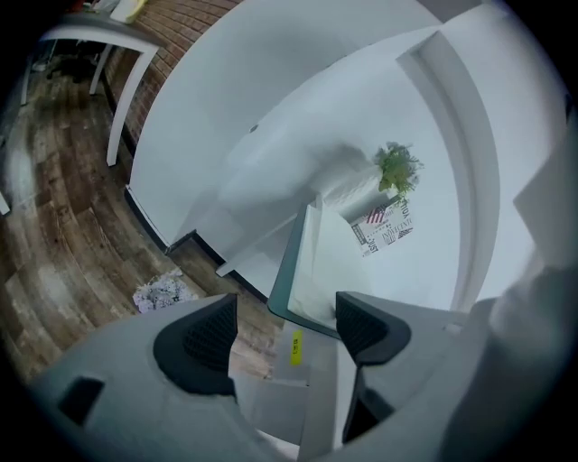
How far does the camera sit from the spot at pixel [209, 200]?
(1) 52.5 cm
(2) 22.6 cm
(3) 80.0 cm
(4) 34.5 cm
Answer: 1
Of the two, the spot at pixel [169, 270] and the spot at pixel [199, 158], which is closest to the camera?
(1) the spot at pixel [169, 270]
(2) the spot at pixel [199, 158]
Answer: 2
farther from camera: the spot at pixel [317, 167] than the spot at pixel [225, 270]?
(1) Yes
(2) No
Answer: 2
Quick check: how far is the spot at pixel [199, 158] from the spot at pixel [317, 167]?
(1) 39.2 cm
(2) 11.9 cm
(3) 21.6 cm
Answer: 1
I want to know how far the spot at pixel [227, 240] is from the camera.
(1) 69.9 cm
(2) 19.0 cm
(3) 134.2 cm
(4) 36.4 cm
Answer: 1
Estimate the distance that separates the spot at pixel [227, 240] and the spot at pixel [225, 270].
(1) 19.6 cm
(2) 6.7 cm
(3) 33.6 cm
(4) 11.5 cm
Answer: 1
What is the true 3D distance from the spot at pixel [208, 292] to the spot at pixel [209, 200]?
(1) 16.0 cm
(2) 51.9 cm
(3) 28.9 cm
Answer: 2
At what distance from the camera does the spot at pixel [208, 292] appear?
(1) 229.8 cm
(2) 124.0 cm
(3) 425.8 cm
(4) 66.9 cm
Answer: 4
